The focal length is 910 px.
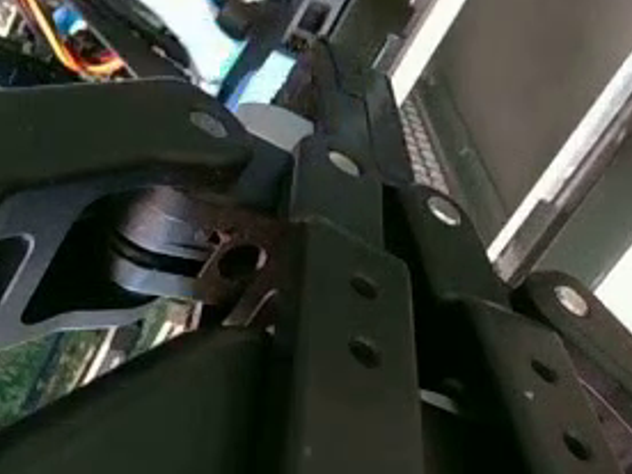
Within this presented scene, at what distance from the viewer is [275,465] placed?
0.070 metres

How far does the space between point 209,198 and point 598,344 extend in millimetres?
51

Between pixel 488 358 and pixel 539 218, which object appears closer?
pixel 488 358

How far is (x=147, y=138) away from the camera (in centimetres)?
10.3

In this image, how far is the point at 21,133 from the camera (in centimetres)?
9.2

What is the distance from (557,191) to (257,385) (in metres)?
0.148

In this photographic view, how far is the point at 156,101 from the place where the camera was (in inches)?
4.34

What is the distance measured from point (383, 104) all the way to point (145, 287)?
0.183ft

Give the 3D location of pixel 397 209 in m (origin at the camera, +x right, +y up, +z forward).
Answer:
(0.011, 0.004, 0.125)

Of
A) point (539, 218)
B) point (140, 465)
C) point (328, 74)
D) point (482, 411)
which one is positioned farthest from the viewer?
point (539, 218)

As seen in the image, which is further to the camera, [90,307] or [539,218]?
[539,218]

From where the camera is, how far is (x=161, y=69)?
282mm

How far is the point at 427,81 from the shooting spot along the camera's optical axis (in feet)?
1.190

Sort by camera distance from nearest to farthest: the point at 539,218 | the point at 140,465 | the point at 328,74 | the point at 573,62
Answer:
the point at 140,465 → the point at 328,74 → the point at 539,218 → the point at 573,62

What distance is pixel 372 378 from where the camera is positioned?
0.269ft

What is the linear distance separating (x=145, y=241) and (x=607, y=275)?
14.7 cm

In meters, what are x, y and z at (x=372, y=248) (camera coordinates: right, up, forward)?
(0.006, -0.001, 0.101)

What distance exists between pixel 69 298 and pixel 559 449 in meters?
0.058

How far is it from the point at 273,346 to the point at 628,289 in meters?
0.406

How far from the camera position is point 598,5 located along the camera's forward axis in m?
0.260

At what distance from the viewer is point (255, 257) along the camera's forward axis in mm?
114

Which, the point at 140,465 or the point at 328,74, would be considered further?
the point at 328,74

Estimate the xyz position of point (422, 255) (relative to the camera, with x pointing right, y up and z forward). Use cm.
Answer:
(1.3, -0.2, 11.6)
